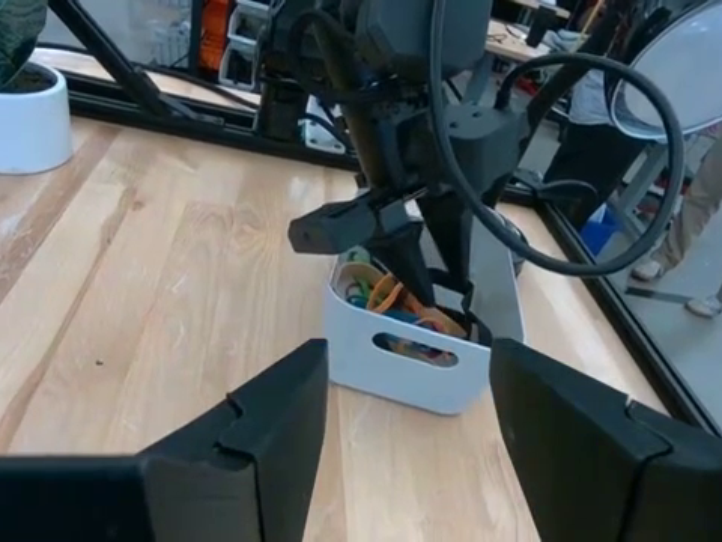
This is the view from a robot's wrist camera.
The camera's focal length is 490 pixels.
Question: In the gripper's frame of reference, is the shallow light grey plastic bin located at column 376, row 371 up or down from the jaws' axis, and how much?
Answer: 124 millimeters down.

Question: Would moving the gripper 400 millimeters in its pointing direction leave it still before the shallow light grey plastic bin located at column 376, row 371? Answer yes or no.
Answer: No.

